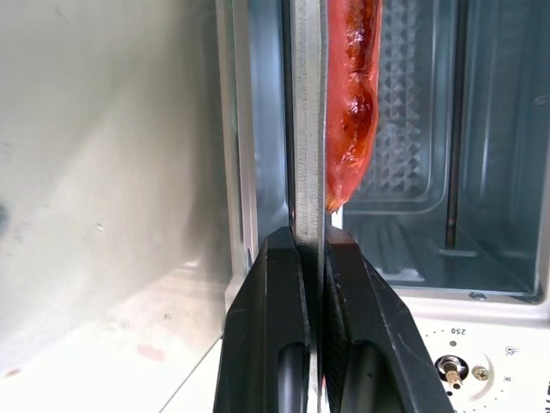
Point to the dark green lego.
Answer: This image doesn't seem to have a dark green lego in it.
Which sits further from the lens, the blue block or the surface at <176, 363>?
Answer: No blue block in view, so I can't say.
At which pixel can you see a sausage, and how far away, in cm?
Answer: <351, 103>, 9.1 cm
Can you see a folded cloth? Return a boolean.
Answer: False
